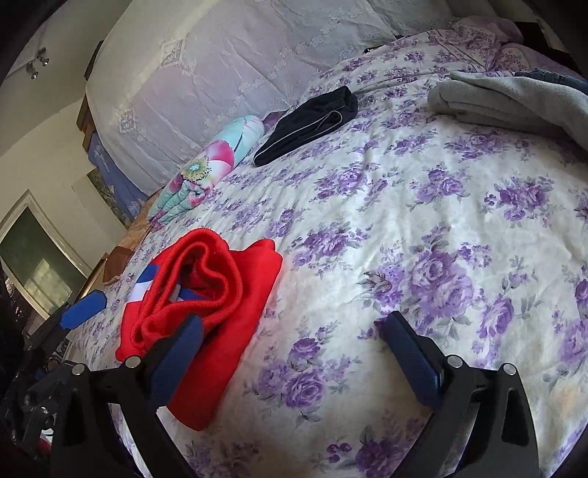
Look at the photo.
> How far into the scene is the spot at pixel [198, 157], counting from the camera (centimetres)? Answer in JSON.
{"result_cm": 58.8}
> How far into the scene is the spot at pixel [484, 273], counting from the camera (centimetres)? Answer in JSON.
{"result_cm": 8.8}
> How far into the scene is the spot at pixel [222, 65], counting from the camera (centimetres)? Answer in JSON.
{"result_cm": 60.6}
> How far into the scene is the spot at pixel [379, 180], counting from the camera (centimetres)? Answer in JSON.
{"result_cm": 20.2}
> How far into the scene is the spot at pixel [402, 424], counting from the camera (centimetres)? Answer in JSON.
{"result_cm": 6.8}
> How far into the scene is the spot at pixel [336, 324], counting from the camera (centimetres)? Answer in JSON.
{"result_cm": 12.4}
